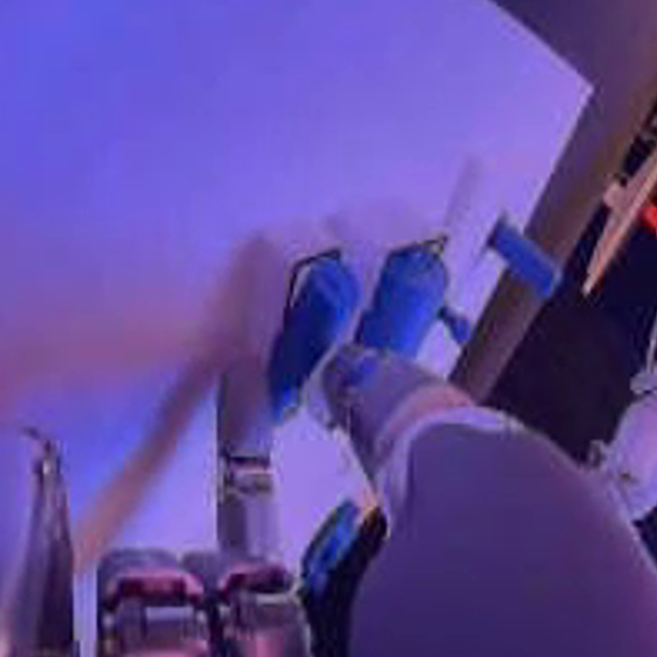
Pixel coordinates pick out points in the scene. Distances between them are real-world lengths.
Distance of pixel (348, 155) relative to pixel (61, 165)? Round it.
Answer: Around 8 cm
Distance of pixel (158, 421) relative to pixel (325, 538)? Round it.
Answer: Around 23 cm
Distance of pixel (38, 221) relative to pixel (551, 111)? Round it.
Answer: Around 27 cm
